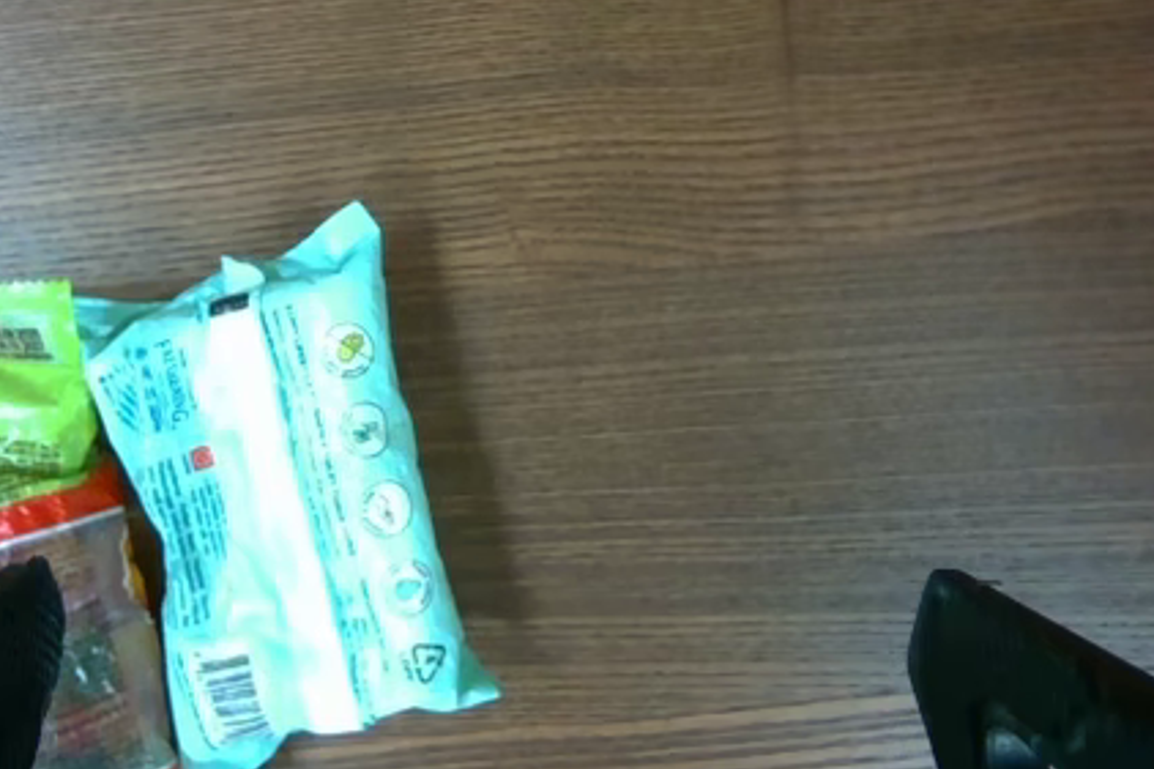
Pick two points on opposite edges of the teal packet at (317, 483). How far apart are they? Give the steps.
Physical size ≈ 6.5 cm
Endpoints: (154, 525), (416, 458)
Size in pixels = sqrt((416 - 154)^2 + (525 - 458)^2) = 270 px
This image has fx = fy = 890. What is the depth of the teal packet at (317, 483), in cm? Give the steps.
Distance from the camera = focal length * physical size / size in pixels = 890 * 6.5 / 270 = 21.4 cm
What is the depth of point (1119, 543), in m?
0.229
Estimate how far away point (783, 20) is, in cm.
23.3
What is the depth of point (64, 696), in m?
0.208
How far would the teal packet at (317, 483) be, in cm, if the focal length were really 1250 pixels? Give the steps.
Distance from the camera = focal length * physical size / size in pixels = 1250 * 6.5 / 270 = 30.1 cm
